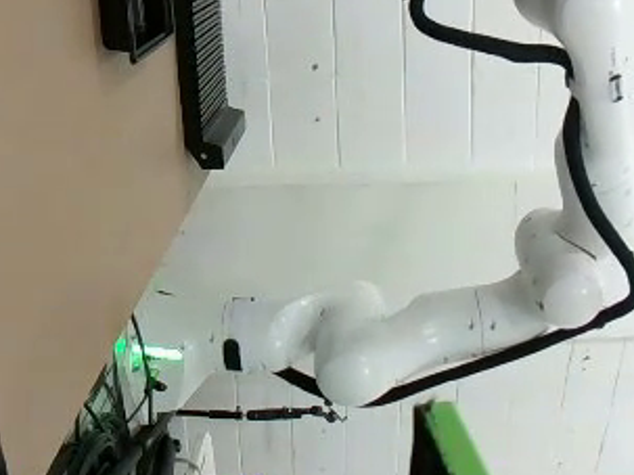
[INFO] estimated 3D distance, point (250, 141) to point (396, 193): 1.5 ft
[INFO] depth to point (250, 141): 7.0 ft
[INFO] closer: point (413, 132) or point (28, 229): point (28, 229)
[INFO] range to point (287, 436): 8.3 ft
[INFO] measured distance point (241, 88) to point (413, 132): 1.6 ft
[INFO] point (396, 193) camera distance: 7.1 ft
